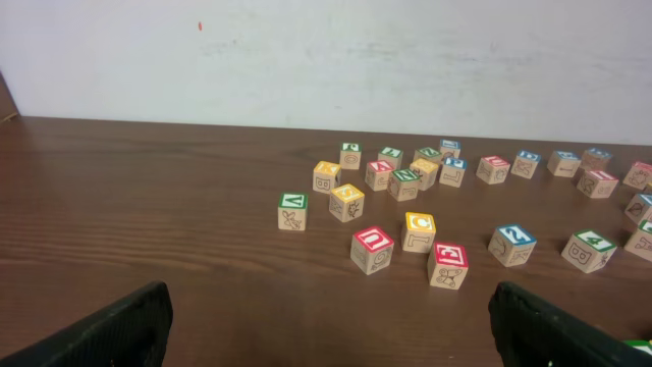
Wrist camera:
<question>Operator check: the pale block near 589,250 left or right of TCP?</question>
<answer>right</answer>
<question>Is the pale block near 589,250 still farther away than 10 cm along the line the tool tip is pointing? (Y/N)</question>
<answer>Y</answer>
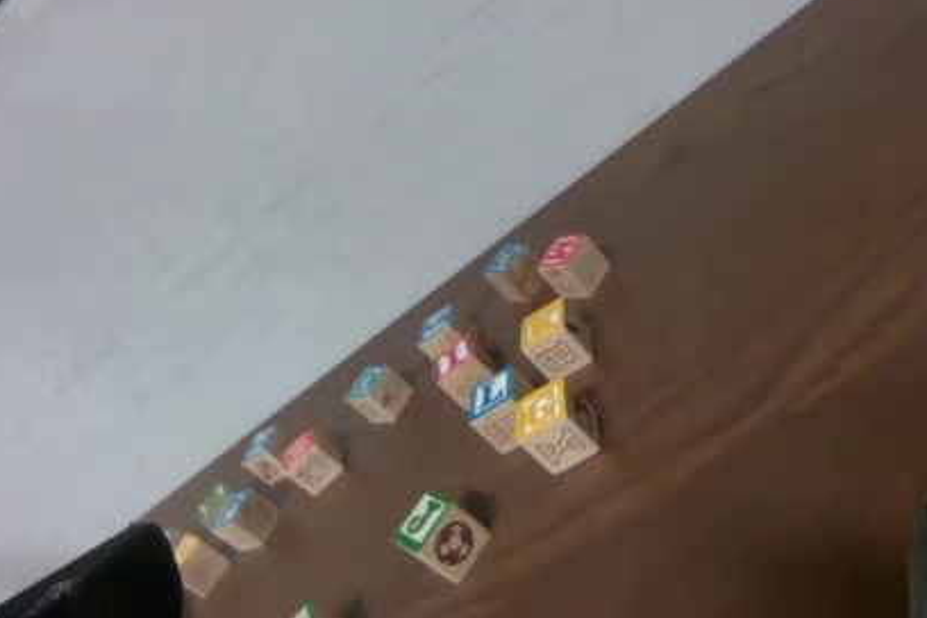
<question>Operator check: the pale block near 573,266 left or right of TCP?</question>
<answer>right</answer>
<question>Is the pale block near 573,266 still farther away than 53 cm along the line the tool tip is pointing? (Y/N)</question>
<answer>N</answer>
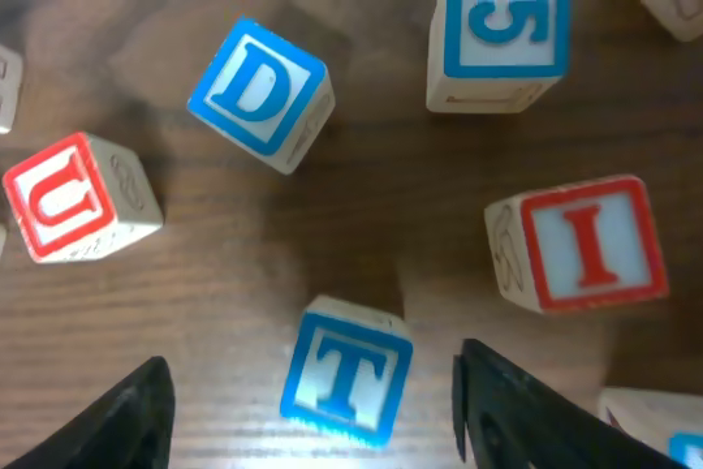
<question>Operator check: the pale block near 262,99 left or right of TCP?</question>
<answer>left</answer>
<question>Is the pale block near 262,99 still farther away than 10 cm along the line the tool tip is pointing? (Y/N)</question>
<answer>N</answer>
